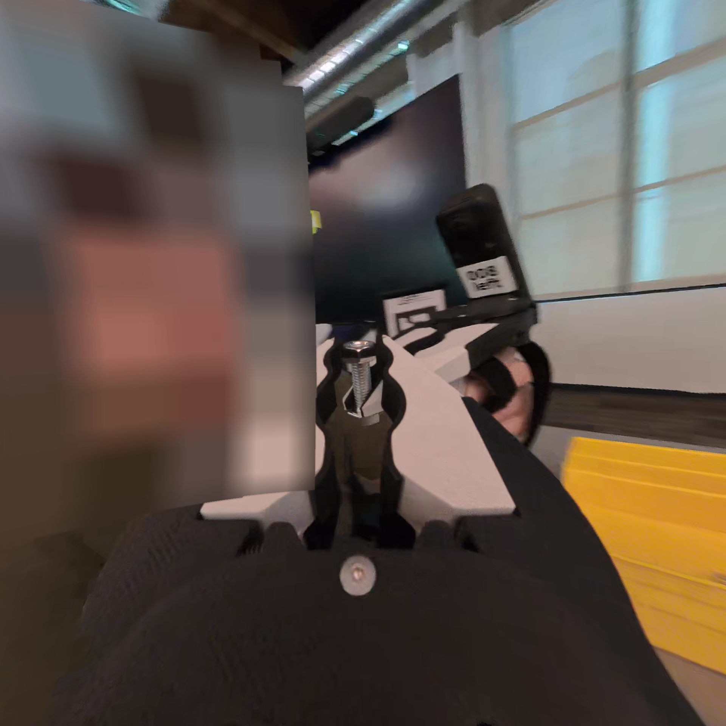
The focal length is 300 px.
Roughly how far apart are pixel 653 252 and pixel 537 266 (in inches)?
28.11

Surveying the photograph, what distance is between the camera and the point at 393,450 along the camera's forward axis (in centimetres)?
7.6

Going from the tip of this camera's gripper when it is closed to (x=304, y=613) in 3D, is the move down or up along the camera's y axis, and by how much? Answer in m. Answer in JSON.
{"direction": "down", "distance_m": 0.052}

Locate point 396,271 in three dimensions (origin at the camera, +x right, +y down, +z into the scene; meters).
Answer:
(0.178, -0.483, 1.604)

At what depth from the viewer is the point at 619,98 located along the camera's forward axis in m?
2.035

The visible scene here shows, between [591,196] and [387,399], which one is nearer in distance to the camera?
[387,399]

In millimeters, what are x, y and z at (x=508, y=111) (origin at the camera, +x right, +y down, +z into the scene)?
(1128, -1955, 2370)

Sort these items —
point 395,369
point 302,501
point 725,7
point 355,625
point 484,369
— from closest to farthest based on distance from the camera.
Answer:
point 355,625, point 302,501, point 395,369, point 484,369, point 725,7

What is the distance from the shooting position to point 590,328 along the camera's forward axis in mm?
2393

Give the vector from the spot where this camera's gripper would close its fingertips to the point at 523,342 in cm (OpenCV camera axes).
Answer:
(9.8, 0.2, 3.2)

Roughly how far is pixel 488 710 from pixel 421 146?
1684 millimetres

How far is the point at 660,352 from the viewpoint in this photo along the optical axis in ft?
7.186

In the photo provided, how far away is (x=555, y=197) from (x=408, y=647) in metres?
3.076

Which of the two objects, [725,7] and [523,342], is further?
[725,7]

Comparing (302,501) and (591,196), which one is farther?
(591,196)

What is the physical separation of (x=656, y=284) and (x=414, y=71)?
7.896 feet

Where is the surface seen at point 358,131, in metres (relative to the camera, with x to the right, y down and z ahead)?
(-0.026, -1.256, 1.651)

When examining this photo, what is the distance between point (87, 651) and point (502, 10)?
11.450ft

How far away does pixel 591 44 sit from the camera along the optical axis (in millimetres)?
2038

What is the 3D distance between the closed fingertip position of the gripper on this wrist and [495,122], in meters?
3.123

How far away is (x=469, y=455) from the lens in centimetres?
7.5

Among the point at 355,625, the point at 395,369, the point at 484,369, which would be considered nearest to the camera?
the point at 355,625

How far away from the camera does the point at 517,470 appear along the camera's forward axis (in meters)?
0.072

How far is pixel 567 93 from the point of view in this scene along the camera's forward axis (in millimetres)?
2177

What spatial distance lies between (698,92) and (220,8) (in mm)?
3075

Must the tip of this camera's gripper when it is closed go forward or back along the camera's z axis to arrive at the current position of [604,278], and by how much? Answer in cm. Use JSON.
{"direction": "forward", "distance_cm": 218.5}

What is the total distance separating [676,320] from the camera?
6.886 feet
